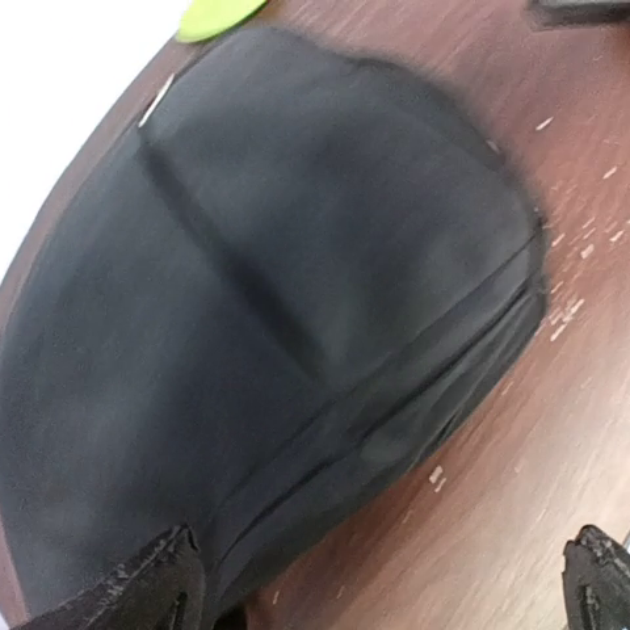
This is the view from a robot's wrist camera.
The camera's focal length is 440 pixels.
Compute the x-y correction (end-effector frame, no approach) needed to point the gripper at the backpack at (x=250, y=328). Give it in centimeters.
left by 5.9, up by 0.8
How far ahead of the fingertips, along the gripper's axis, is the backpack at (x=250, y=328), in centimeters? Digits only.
10.9
